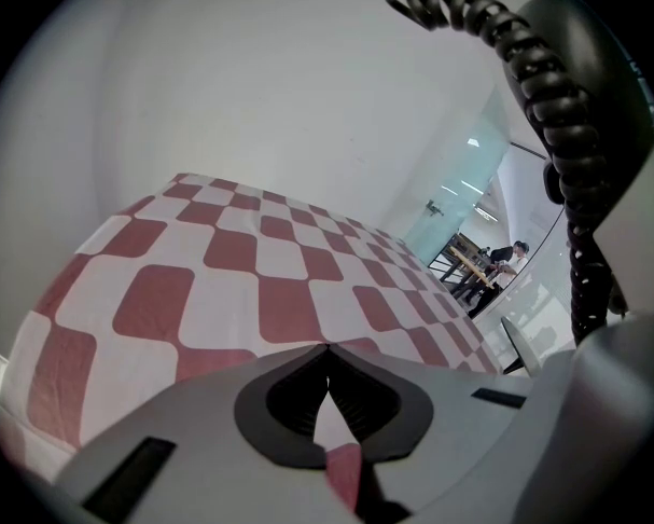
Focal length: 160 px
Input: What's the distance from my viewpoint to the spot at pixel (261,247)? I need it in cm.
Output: The spot at pixel (261,247) lies at roughly 23.2 centimetres from the camera.
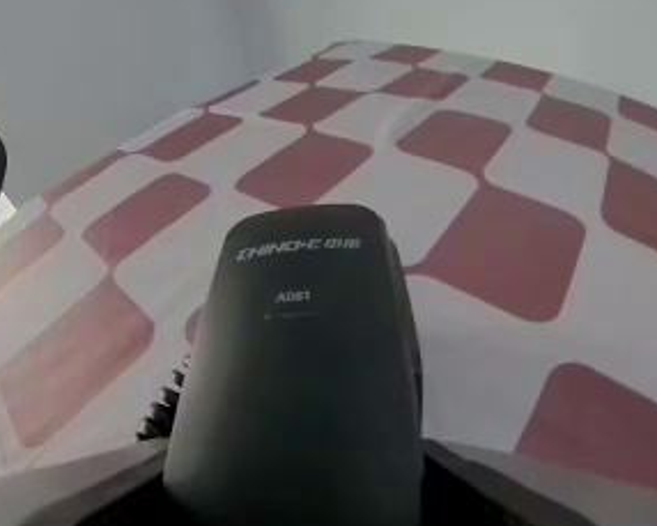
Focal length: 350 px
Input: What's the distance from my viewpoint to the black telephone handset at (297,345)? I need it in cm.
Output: The black telephone handset at (297,345) lies at roughly 8.2 centimetres from the camera.
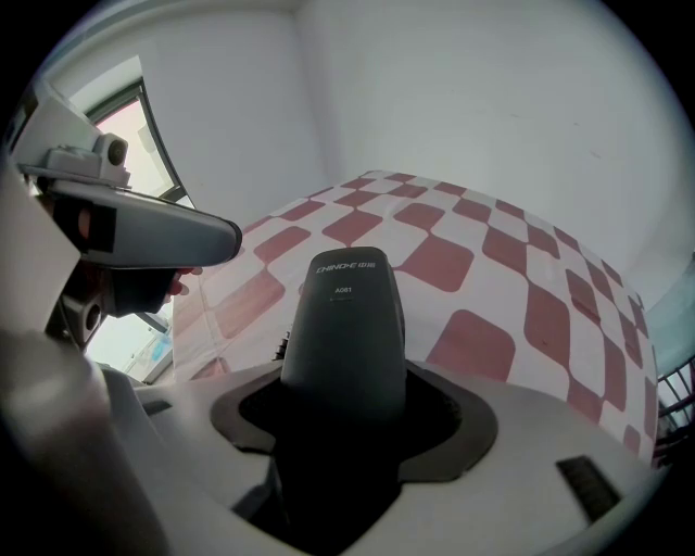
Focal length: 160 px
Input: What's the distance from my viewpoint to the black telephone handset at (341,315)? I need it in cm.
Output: The black telephone handset at (341,315) lies at roughly 8.2 centimetres from the camera.
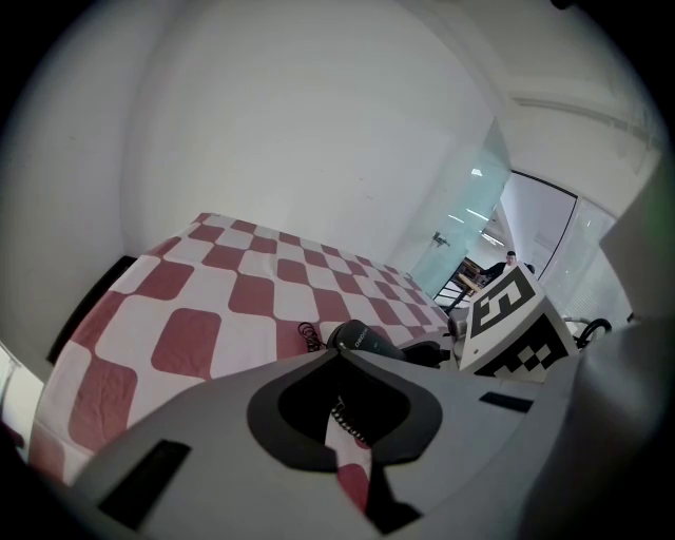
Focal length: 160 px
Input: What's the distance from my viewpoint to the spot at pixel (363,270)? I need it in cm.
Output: The spot at pixel (363,270) lies at roughly 50.0 centimetres from the camera.
